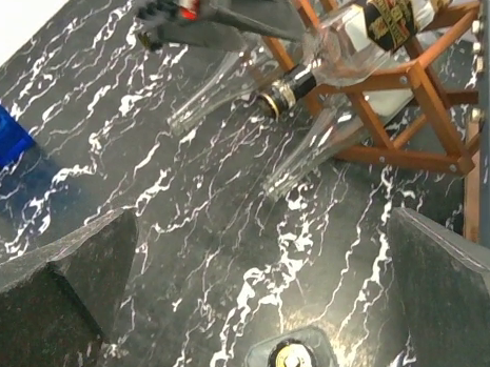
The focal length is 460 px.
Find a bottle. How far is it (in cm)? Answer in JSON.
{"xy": [354, 42], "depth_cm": 43.0}
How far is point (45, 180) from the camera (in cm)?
66.3
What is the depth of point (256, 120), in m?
0.687
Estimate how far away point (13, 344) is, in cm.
7.7
